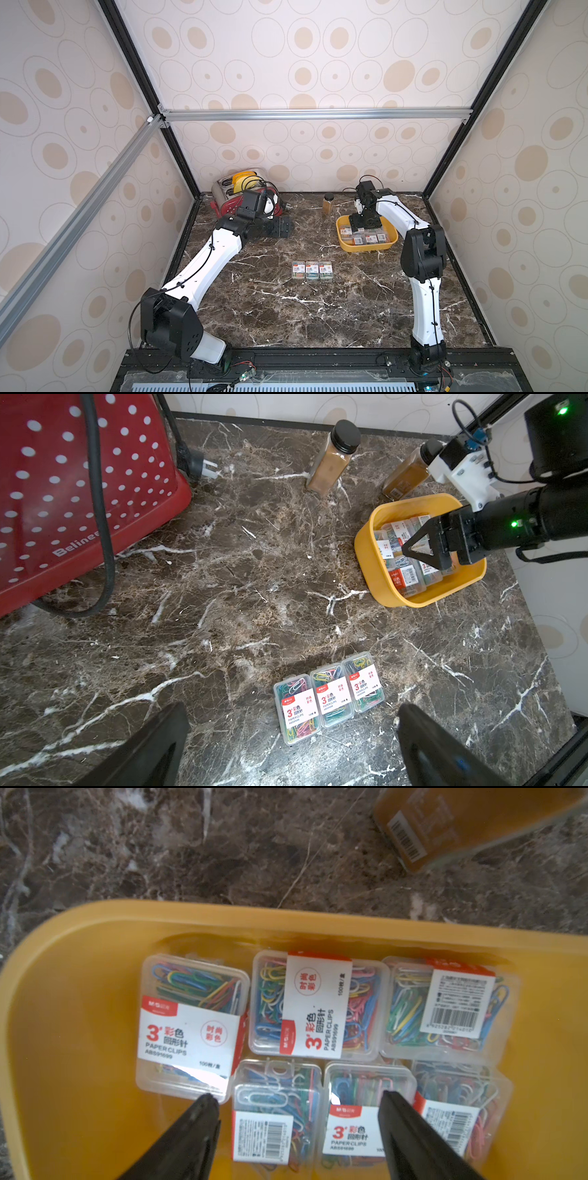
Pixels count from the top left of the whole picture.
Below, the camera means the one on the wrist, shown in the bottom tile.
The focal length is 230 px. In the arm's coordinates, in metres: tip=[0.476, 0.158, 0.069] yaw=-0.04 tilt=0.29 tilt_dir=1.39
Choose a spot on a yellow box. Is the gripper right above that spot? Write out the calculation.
Yellow box: at (291, 917)
Where the gripper would land: (298, 1063)
Error right in the image ≈ -0.004 m
Error up in the image ≈ 0.070 m
Image right, in the arm's axes = (cos(yaw), sin(yaw)) = (cos(-0.04), sin(-0.04)) = (0.999, -0.040)
Image up, in the arm's axes = (-sin(yaw), cos(yaw)) = (0.040, 0.999)
Move = error right · image right + error up · image up = -0.004 · (0.999, -0.040) + 0.070 · (0.040, 0.999) = (-0.001, 0.070) m
New position = tip + move = (0.476, 0.158) + (-0.001, 0.070) = (0.475, 0.228) m
Distance to move = √((-0.001)² + 0.070²) = 0.070 m
Lined up (within 0.02 m)? 0.070 ≥ 0.02, so no
